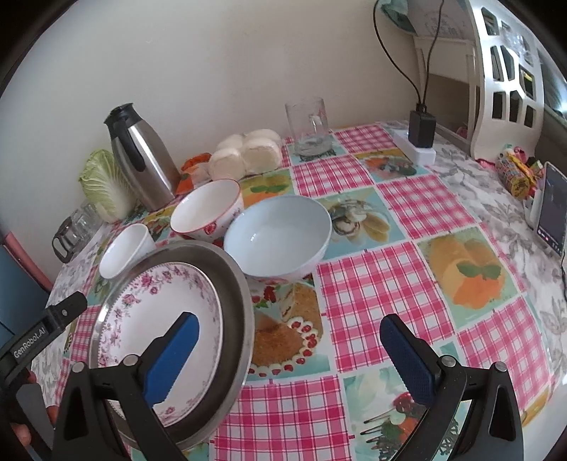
Input: In this image, is the point at (391, 282) over 40cm away from the camera? (Y/N)
Output: N
Input: If I'm looking through this camera, how far away is the point at (238, 216), in cm?
Output: 25.3
Input: does the point at (148, 115) sit closer to the lens than the point at (308, 244) does
(Y/N)
Output: N
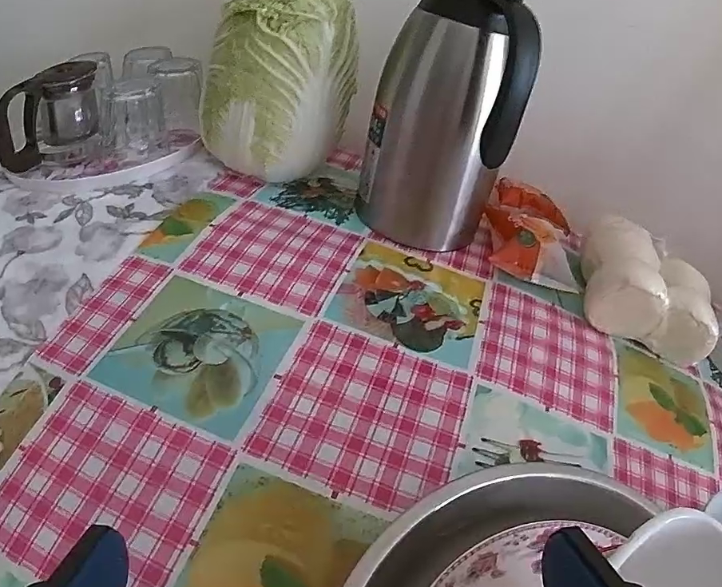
Input: In this image, is the point at (190, 27) over 30cm away from the camera? (Y/N)
Output: Y
Input: If I'm looking through this camera, how far away is the point at (236, 315), in cm?
Output: 35.4
Input: does the point at (17, 113) sit closer to the lens than the point at (91, 561) does
(Y/N)
Output: N
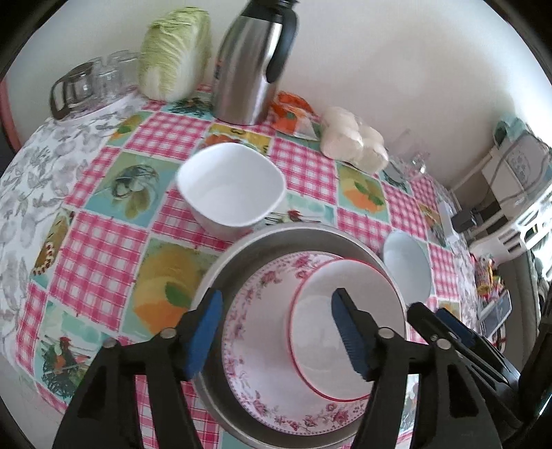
Input: In this image, is the point at (205, 207) over 20cm away from the camera? (Y/N)
Output: Y
Input: If I'm looking through this camera, how far away is the point at (314, 241), in cm?
Output: 21.7
Input: does the point at (279, 168) sit closer to the lens than the point at (272, 113) does
(Y/N)
Output: Y
